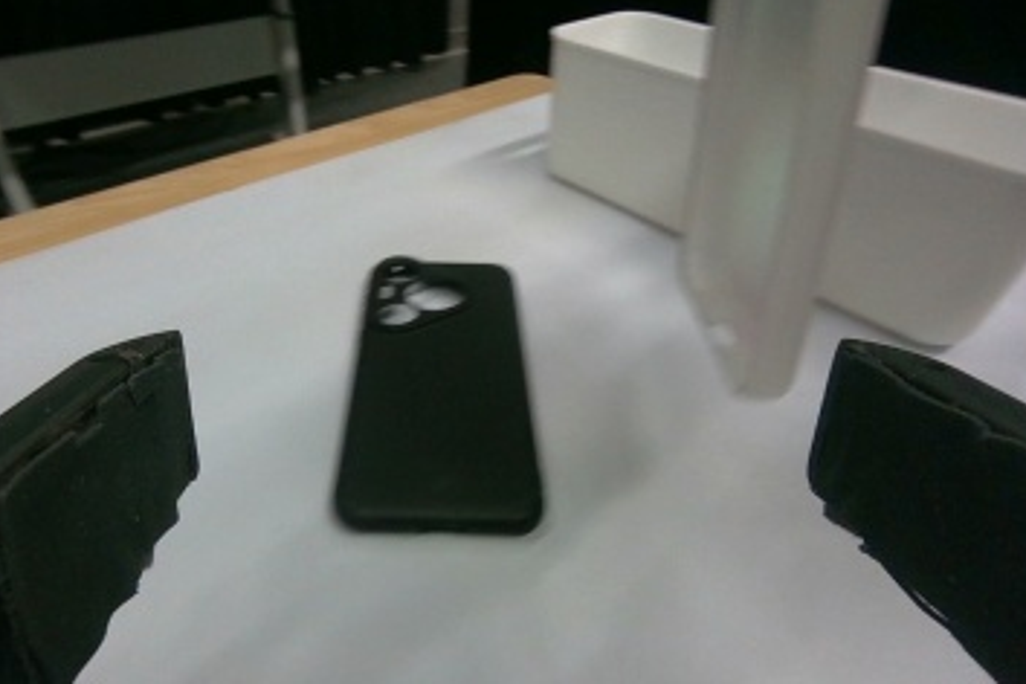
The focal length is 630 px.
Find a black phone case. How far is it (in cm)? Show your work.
Pixel: (441, 395)
Opposite edges: (351, 394), (528, 398)
Apparent span = √((528 − 351)² + (398 − 394)²) = 177 px
Real span ≈ 7.4 cm
Depth = focal length × real span / apparent span = 630 × 7.4 / 177 = 26.3 cm
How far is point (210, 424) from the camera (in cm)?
26.3
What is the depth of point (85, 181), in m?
1.763
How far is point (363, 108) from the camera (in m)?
2.219
